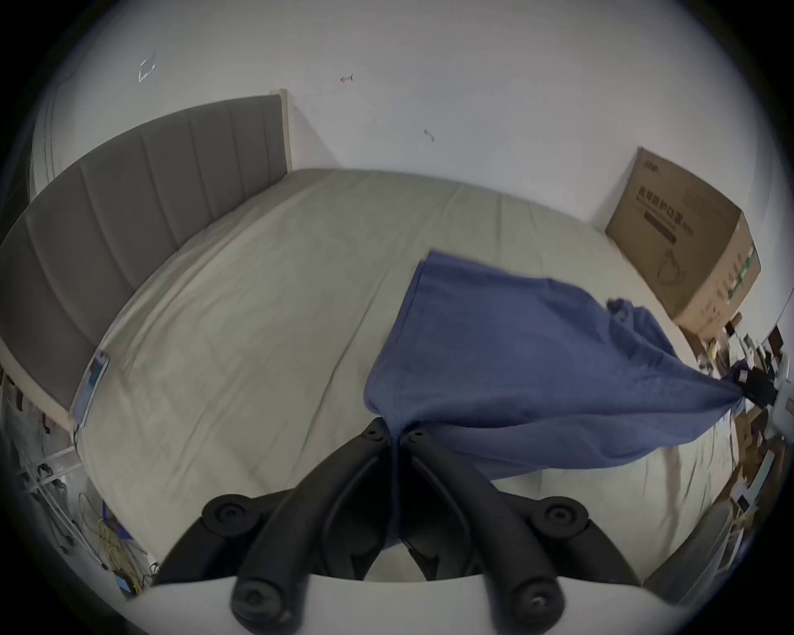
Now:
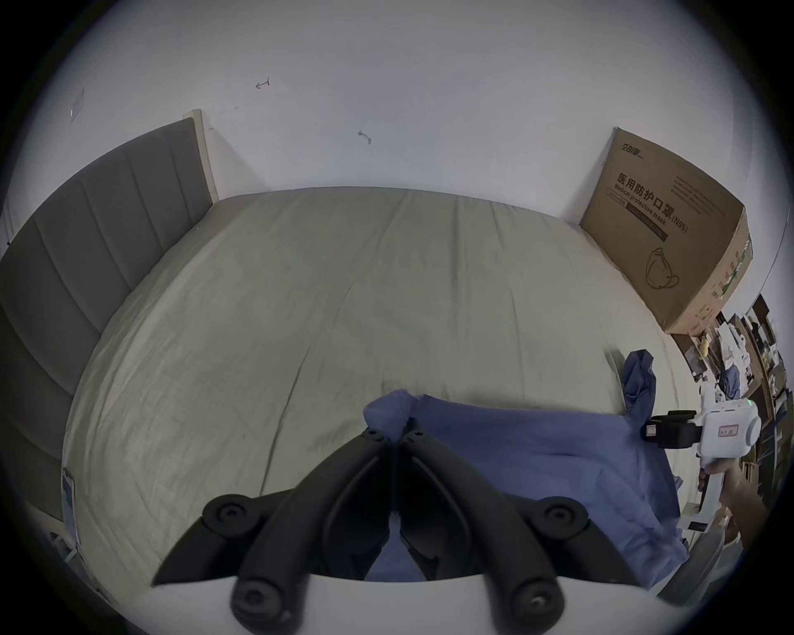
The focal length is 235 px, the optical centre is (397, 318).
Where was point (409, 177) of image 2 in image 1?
[462, 173]
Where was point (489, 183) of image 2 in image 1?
[527, 185]
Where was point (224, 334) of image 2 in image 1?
[325, 245]
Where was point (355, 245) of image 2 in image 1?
[423, 210]
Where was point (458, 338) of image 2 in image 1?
[501, 269]
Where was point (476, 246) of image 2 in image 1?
[514, 225]
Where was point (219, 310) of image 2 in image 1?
[317, 232]
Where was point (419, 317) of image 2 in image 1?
[474, 254]
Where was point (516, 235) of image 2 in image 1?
[547, 225]
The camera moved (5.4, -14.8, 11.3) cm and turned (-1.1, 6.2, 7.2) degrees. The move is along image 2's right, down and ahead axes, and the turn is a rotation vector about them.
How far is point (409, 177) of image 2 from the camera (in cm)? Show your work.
Match in image 1: (462, 173)
Lens distortion: too large to triangulate
Estimated depth ~ 69.4 cm
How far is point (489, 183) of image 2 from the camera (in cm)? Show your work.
Match in image 1: (527, 185)
Lens distortion: too large to triangulate
Estimated depth ~ 69.9 cm
